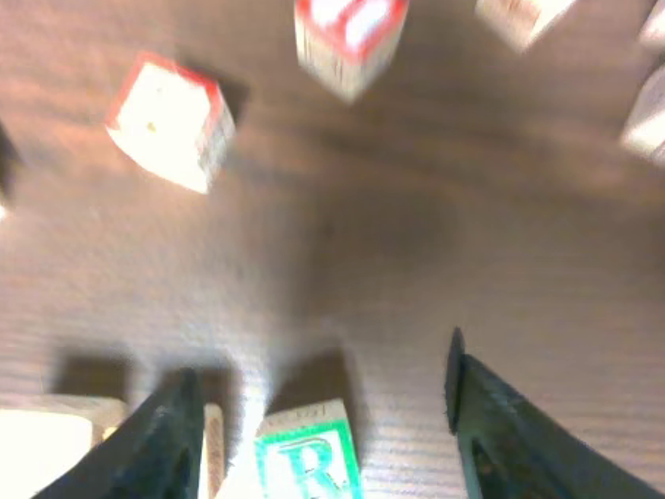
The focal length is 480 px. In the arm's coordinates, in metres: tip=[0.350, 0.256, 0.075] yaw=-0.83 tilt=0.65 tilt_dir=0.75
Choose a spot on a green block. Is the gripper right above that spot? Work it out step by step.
Green block: pixel (306, 449)
Where the gripper would land: (317, 377)
Error right in the picture ≈ -0.003 m
Error up in the picture ≈ -0.019 m
Picture right, in the arm's axes = (cos(yaw), sin(yaw)) = (cos(-0.83), sin(-0.83)) = (0.675, -0.738)
Picture up, in the arm's axes = (-sin(yaw), cos(yaw)) = (0.738, 0.675)
Move = error right · picture right + error up · picture up = -0.003 · (0.675, -0.738) + (-0.019) · (0.738, 0.675) = (-0.016, -0.011) m
Goal = tip + move = (0.350, 0.256) + (-0.016, -0.011) = (0.334, 0.245) m
Length of the move = √((-0.016)² + (-0.011)²) = 0.019 m
Lined up (within 0.02 m)? 0.019 < 0.02, so yes
